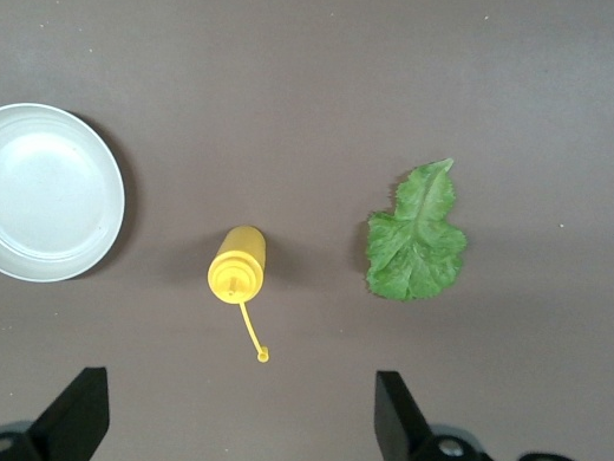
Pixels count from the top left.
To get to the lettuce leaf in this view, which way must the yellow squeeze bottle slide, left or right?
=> right
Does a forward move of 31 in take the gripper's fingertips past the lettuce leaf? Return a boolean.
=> true
